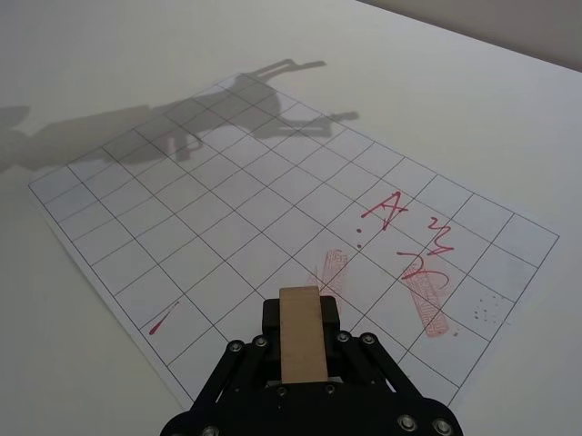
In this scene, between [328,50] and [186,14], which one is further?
[186,14]

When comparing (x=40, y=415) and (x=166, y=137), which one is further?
(x=166, y=137)

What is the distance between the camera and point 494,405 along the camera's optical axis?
0.15m

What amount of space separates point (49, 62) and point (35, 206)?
19.9 cm

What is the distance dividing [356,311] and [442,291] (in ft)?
0.15

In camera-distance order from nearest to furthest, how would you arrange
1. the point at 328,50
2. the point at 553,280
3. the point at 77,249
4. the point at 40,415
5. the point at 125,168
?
the point at 40,415 < the point at 553,280 < the point at 77,249 < the point at 125,168 < the point at 328,50

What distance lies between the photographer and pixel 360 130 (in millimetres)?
266

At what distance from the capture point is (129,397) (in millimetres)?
162

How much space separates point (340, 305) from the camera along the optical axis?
0.592ft

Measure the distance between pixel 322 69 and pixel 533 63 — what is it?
0.606ft

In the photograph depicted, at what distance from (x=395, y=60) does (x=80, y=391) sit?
1.096ft

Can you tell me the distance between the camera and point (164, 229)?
0.22m

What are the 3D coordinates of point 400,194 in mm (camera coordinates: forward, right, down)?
(225, 68, -15)

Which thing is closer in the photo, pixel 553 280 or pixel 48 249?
pixel 553 280

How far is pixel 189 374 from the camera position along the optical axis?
0.545 feet

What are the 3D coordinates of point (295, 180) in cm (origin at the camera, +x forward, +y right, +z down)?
(23.7, 0.1, -2.5)

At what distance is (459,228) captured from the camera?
20.8cm

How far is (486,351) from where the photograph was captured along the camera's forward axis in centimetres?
16.5

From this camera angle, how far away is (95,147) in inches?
10.71

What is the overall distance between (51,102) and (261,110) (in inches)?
7.55

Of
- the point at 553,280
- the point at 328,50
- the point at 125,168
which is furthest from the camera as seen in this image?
the point at 328,50

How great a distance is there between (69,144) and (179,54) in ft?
0.45

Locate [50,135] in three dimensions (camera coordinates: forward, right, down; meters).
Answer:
(0.286, -0.196, -0.067)
